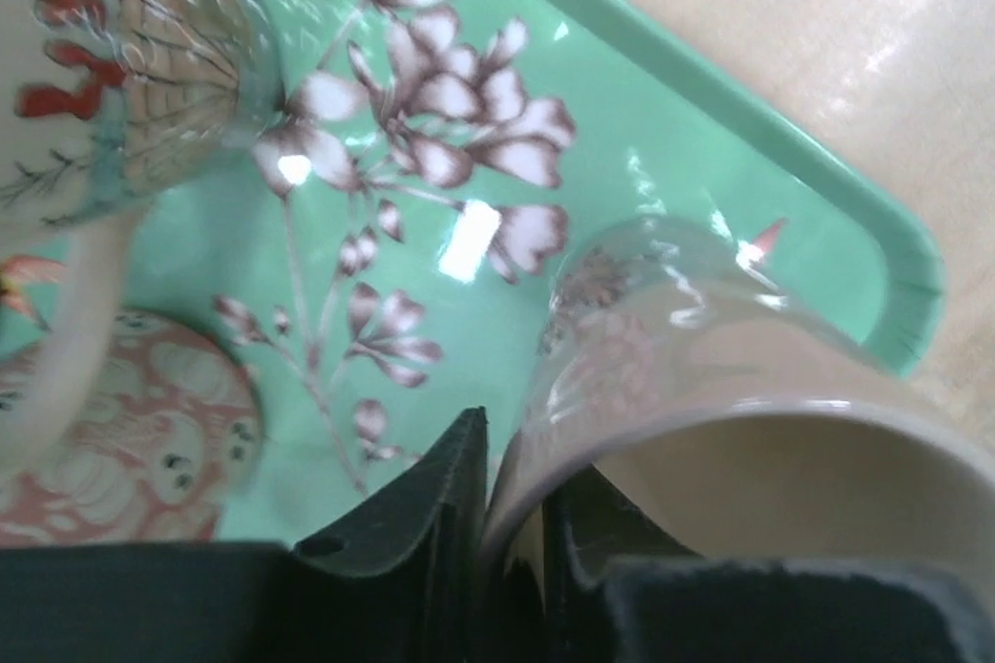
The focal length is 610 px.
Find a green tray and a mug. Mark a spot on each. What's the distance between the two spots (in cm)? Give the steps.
Green tray: pixel (686, 151), depth ≈ 20.1 cm
Mug: pixel (108, 83), depth ≈ 11.9 cm
Gap across the image ≈ 13.2 cm
Depth gap = 20.1 − 11.9 = 8.2 cm
Distance = √(gap across the image² + depth gap²) = √(13.2² + 8.2²) = 15.5 cm
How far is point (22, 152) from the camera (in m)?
0.10
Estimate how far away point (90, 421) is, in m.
0.17
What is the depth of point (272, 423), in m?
0.25
